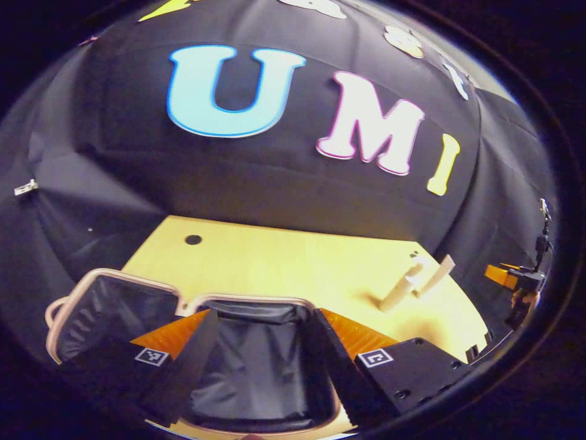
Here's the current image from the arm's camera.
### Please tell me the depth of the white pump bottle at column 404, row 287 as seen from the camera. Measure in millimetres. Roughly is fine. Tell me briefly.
Roughly 412 millimetres.

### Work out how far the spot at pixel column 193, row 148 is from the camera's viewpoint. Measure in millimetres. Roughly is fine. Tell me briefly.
Its depth is about 441 millimetres.

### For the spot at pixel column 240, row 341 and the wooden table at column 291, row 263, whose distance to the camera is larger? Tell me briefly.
It's the wooden table at column 291, row 263.

